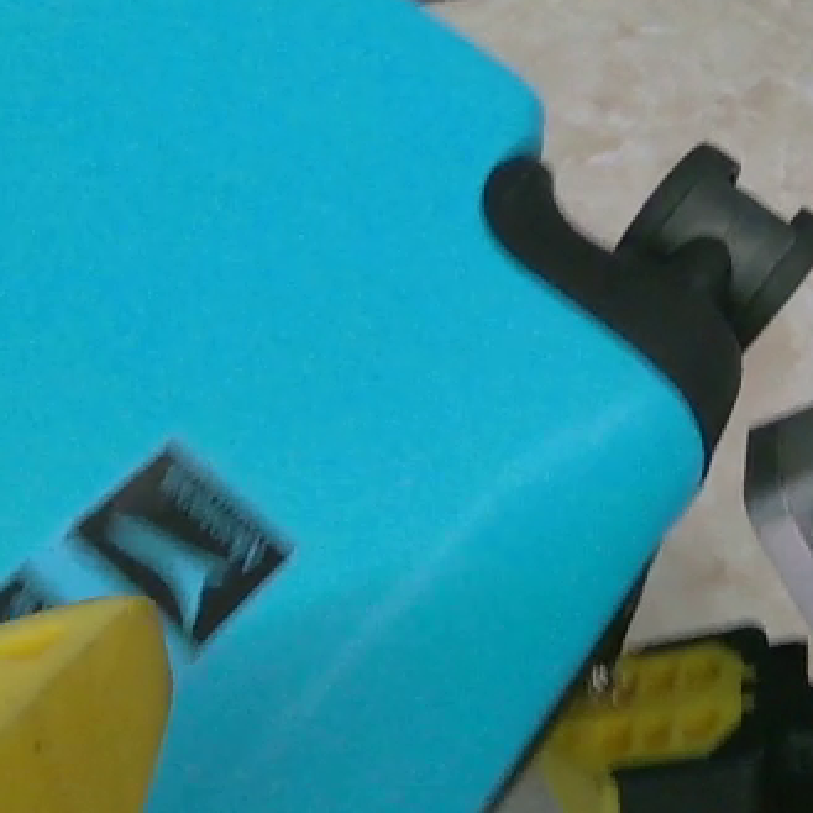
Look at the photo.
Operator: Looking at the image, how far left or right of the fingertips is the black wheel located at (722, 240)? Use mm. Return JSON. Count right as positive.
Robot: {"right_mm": 50}
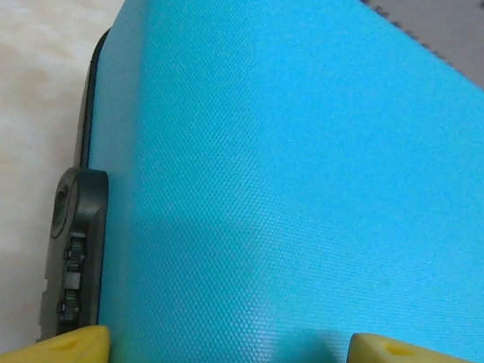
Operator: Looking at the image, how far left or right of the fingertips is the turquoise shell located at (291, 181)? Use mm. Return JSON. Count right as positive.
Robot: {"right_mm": 18}
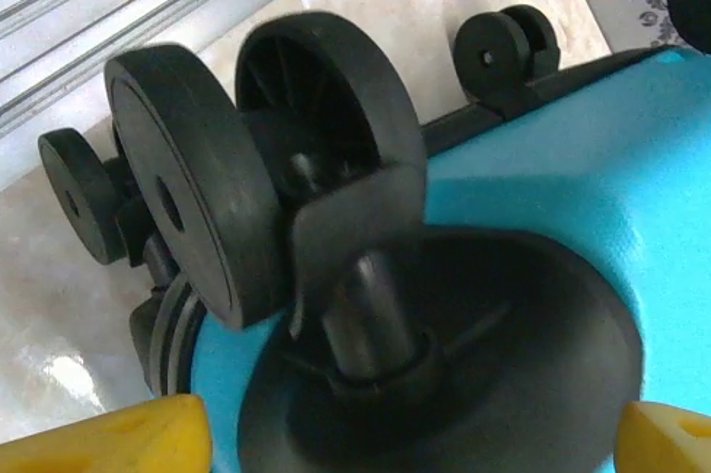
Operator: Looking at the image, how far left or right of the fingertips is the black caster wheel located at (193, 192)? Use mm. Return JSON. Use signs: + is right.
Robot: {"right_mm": -35}
